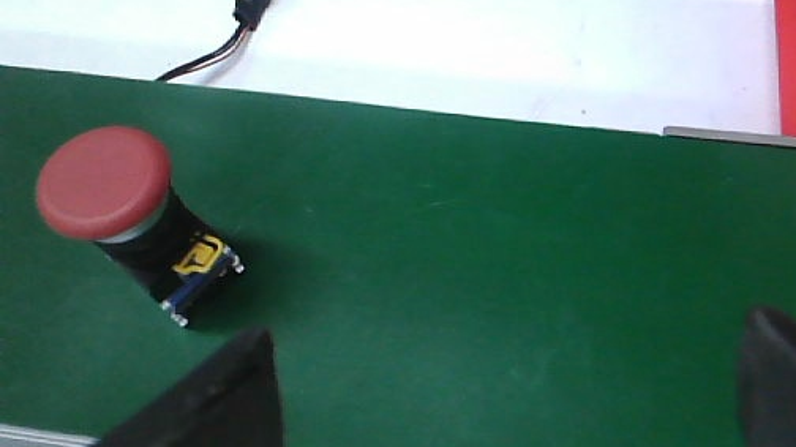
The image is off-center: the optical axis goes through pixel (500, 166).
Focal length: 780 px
> Position of the red button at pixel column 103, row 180 w.r.t. the fingertips, camera axes x right, y down, z forward, in mm.
(-120, -28, 115)
